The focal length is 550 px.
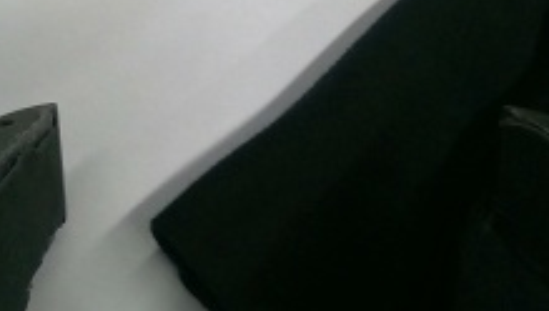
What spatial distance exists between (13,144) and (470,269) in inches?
3.03

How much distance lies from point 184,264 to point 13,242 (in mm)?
38

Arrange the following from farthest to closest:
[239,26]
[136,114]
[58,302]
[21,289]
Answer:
[239,26], [136,114], [58,302], [21,289]

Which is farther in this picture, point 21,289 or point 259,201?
point 259,201

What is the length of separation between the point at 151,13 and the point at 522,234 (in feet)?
0.306

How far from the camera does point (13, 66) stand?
0.112 metres

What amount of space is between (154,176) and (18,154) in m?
0.042

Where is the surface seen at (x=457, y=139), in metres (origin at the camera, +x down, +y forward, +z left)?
(-0.004, 0.115, -0.037)

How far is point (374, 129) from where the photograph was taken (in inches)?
4.29

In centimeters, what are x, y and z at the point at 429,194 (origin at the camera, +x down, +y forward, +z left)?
(0.7, 10.7, -2.9)

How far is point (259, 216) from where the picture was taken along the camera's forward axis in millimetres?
104

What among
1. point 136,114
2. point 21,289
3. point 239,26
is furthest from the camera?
point 239,26

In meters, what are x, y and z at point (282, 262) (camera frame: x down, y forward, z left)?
(0.020, 0.107, -0.001)

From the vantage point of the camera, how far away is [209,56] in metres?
0.132

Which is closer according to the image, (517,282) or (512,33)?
(517,282)

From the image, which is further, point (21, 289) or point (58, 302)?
point (58, 302)

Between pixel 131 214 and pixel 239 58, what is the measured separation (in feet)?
0.159

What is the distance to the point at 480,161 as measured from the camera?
11.4cm

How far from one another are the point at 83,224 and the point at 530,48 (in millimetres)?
115

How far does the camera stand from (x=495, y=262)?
3.86 inches

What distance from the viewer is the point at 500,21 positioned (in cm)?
14.3

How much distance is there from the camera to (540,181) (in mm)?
85

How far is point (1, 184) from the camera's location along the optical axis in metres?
0.068
